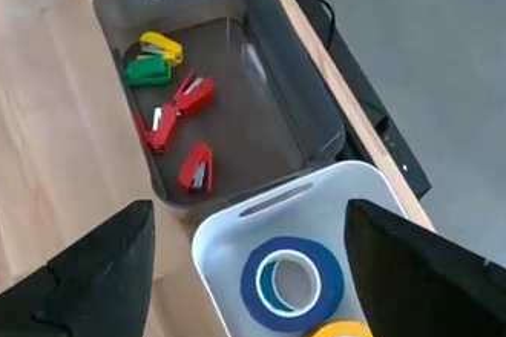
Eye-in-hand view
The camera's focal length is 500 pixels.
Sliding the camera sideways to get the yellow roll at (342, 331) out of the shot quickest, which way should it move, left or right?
Left
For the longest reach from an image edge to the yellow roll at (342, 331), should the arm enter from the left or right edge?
Left
